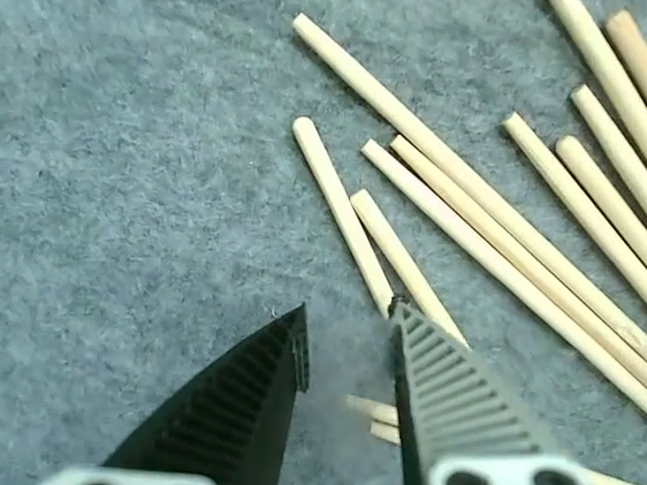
Q1. Estimate how far point x=408, y=289 lies from the loose chopsticks @ x=486, y=222 in the physical scene.
A1. About 0.030 metres.

Q2. Is point x=38, y=345 nearer the camera than point x=237, y=73, or is it the reverse?
A2. Point x=237, y=73.

Q3. Depth to the loose chopsticks @ x=486, y=222, please.
A3. About 0.142 metres.

Q4. Find out if point x=526, y=298 is farther than 0.06 metres from the camera
Yes or no?
A4. Yes.

Q5. Estimate depth: point x=106, y=72.
A5. About 0.139 metres.

Q6. Need the farther of point x=406, y=40 and point x=408, y=289 from the camera.
A6. Point x=408, y=289.

Q7. What is the depth value of point x=355, y=191?
A7. About 0.144 metres.

Q8. Q: distance between point x=237, y=73 and point x=355, y=191?
A8. About 0.044 metres.

